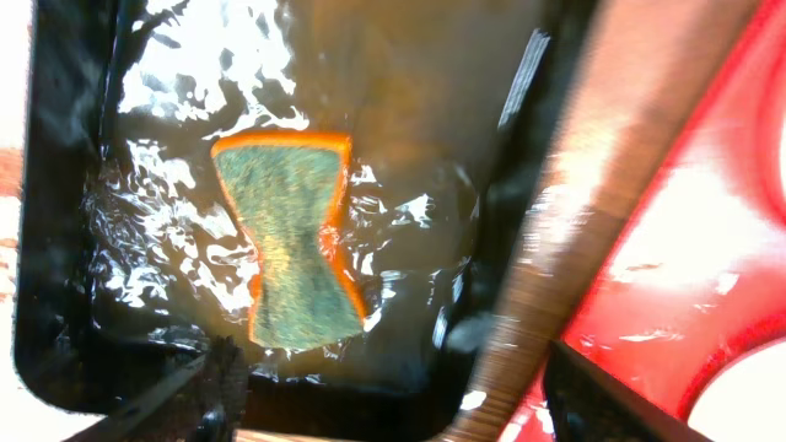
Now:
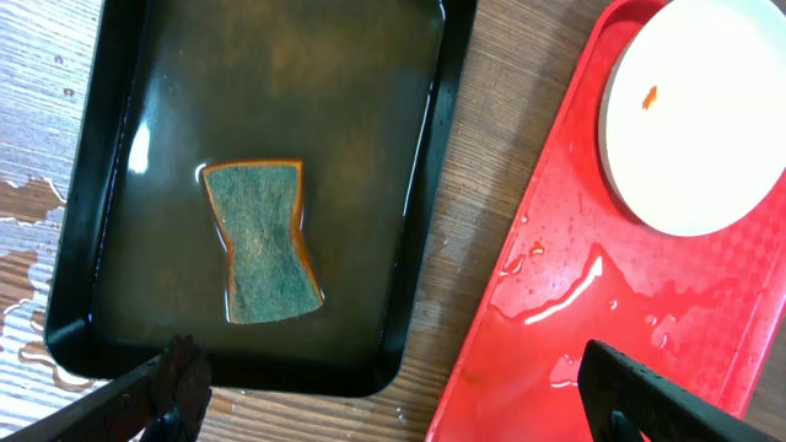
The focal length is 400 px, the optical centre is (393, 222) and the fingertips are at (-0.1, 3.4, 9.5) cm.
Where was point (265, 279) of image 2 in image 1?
[292, 300]
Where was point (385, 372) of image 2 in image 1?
[442, 412]
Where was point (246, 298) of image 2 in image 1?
[270, 316]
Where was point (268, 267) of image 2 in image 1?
[295, 285]
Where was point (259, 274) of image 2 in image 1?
[284, 293]
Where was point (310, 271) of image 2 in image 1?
[347, 283]
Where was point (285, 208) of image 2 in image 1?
[321, 207]
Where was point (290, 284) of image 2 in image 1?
[323, 302]
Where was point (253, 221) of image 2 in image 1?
[277, 224]
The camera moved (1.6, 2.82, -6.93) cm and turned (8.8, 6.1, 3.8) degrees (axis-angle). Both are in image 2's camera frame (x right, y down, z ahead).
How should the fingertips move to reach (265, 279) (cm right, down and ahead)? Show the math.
In image 1: (292, 300)
Lens distortion: small
With the camera's turn undone = (292, 300) rotated by (-8.8, -6.1, -3.8) degrees = (247, 379)
Disparity in y = 379 - 279 = 100 px
Pixels from centre = 379 - 222 = 157 px
Depth = (focal length · move down - pixels from centre · move ahead) / disparity = (400 · 2.82 - 157 · (-6.93)) / 100 = (1128 - (-1088.01)) / 100 = 2216.01 / 100 = 22.2 cm
Right of the camera = (x - centre x) · depth / focal length = (265 - 393) · 22.2 / 400 = -7.1 cm
Down from the camera = (y - centre y) · depth / focal length = (279 - 222) · 22.2 / 400 = 3.2 cm
Offset = (right, down, depth) - fingertips = (-7.1, 3.2, 22.2) - (-0.1, 3.4, 9.5) = (-7.0, -0.2, 12.7) cm
Between the fingers? no
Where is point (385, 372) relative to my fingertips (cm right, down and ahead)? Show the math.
In image 1: (442, 412)
Lens distortion: small
With the camera's turn undone = (442, 412) rotated by (-8.8, -6.1, -3.8) degrees = (417, 489)
Disparity in y = 489 - 372 = 117 px
Pixels from centre = 489 - 222 = 267 px
Depth = (focal length · move down - pixels from centre · move ahead) / disparity = (400 · 2.82 - 267 · (-6.93)) / 117 = (1128 - (-1850.31)) / 117 = 2978.31 / 117 = 25.5 cm
Right of the camera = (x - centre x) · depth / focal length = (385 - 393) · 25.5 / 400 = -0.5 cm
Down from the camera = (y - centre y) · depth / focal length = (372 - 222) · 25.5 / 400 = 9.6 cm
Offset = (right, down, depth) - fingertips = (-0.5, 9.6, 25.5) - (-0.1, 3.4, 9.5) = (-0.4, 6.2, 16.0) cm
Between the fingers? no
